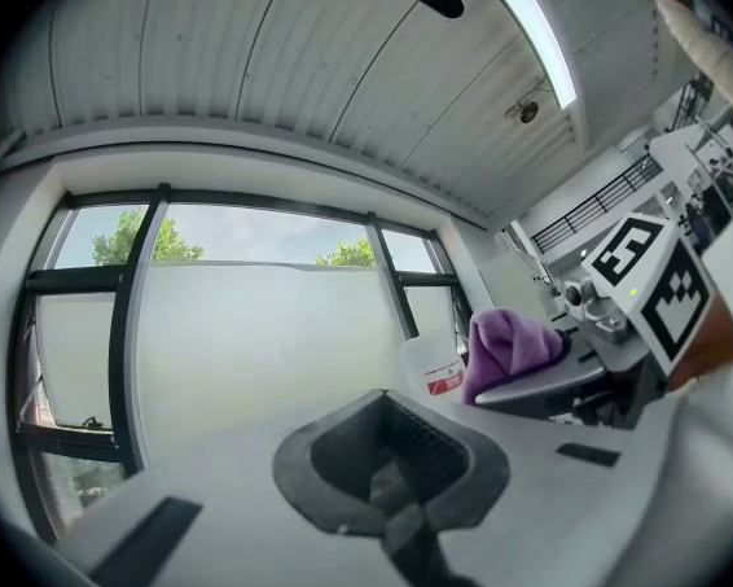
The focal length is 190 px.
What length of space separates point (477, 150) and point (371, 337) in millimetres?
2185

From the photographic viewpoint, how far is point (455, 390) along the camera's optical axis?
0.73 m

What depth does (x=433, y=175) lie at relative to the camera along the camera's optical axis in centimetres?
188.9

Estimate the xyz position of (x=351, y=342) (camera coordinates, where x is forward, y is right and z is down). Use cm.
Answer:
(125.2, -9.9, 32.2)

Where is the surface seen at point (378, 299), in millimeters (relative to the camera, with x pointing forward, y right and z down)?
(1510, 95, 51)

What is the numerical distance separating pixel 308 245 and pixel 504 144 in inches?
91.99

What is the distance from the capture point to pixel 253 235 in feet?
4.11

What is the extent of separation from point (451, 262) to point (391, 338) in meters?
1.30

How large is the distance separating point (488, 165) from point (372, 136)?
58.70 inches

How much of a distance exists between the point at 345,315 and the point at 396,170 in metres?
1.48

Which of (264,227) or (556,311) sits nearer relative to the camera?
(264,227)

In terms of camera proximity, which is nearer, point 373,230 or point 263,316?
point 263,316

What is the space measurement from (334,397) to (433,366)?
2.020ft

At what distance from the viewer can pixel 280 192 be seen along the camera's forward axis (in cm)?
135.8

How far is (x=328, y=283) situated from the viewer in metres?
1.36

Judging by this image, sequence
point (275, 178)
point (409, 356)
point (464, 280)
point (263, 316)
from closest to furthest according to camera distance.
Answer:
point (409, 356) < point (263, 316) < point (275, 178) < point (464, 280)

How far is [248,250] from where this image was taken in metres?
1.19

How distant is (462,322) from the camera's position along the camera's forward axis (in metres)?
1.97

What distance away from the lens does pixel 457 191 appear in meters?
2.17

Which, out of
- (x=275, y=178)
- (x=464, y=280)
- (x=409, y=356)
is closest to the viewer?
(x=409, y=356)

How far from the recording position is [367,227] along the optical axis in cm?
180.5

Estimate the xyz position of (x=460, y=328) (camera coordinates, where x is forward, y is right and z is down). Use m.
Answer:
(1.986, 1.030, 0.390)
